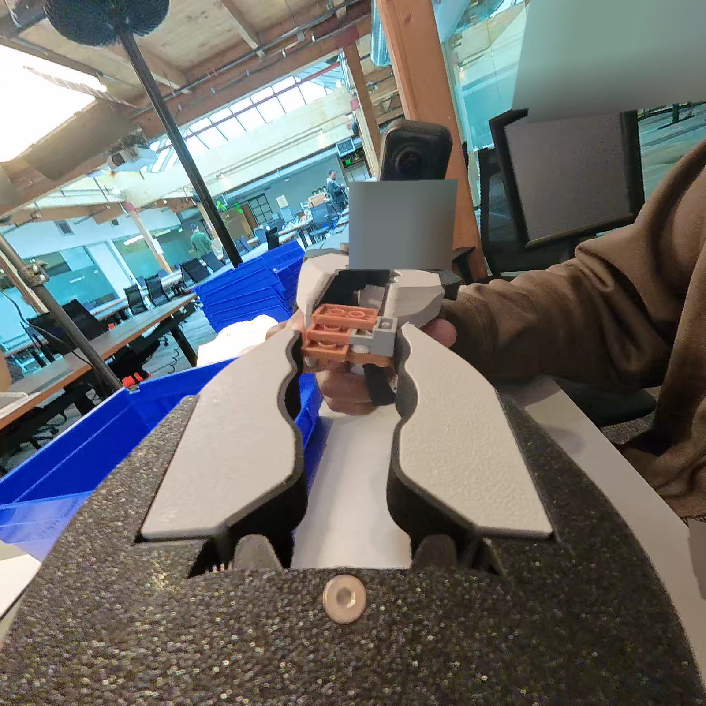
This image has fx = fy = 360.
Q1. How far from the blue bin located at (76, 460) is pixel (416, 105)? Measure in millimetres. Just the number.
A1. 1701

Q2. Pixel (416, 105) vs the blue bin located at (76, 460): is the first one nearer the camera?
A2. No.

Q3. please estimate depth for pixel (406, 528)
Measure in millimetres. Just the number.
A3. 75

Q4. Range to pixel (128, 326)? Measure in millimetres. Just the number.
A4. 2723

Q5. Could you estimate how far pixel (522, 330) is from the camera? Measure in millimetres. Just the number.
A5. 323

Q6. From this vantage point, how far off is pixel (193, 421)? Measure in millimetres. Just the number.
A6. 84

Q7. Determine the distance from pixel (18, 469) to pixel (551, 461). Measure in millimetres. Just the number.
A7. 496

